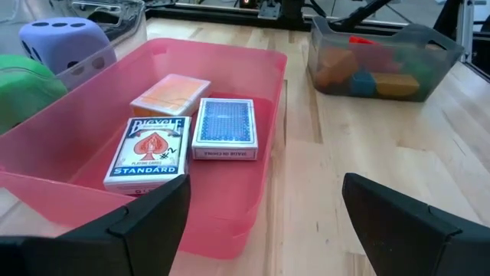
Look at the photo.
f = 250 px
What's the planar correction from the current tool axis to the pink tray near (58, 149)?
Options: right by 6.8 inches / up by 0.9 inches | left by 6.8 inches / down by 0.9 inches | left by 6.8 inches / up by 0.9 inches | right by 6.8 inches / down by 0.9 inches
left by 6.8 inches / down by 0.9 inches
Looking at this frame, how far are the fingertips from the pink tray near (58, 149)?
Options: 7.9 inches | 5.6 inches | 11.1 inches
7.9 inches
